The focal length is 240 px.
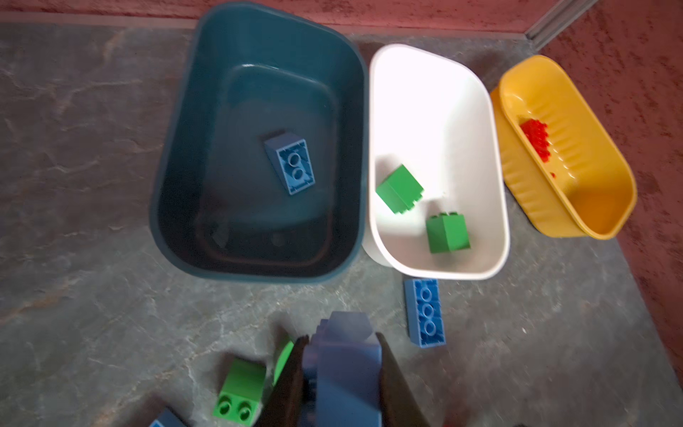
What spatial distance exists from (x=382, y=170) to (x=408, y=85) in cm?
11.6

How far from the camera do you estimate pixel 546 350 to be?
0.32 meters

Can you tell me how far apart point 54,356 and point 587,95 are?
2.726 ft

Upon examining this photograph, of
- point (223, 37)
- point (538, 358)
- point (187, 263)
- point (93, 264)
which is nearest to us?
point (187, 263)

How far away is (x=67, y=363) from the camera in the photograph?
0.19 meters

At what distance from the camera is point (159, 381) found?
20.2 centimetres

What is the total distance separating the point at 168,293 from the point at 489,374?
36.4 cm

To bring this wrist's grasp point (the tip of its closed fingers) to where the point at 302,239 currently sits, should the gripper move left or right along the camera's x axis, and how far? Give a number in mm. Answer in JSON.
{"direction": "left", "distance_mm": 38}

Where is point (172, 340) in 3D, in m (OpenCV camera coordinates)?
(-0.146, 0.106, 0.211)

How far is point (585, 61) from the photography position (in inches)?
18.33

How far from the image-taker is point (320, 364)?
0.245 ft

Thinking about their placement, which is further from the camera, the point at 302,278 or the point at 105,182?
the point at 105,182

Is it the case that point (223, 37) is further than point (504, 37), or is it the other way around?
point (504, 37)

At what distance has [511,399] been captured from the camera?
29.1 centimetres

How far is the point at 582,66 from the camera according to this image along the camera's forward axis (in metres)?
0.47

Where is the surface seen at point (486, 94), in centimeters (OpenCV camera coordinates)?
(18.4, -13.6, 29.9)

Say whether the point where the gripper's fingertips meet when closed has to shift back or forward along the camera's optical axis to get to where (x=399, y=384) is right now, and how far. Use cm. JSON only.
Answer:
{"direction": "back", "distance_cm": 2.6}

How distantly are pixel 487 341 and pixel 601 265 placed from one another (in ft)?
0.87

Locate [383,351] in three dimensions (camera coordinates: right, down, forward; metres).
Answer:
(0.015, 0.045, 0.082)

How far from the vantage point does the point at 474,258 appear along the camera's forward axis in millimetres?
273

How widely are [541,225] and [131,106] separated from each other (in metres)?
0.53

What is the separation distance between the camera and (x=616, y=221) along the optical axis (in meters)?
0.32

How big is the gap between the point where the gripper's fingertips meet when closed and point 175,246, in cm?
15.3

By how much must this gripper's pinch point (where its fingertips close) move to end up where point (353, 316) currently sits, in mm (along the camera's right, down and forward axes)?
(7, -10, 6)

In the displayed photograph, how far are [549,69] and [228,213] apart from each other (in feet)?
1.62

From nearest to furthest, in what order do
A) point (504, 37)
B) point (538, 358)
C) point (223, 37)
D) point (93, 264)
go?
point (93, 264) → point (223, 37) → point (538, 358) → point (504, 37)

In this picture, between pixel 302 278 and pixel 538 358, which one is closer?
pixel 302 278
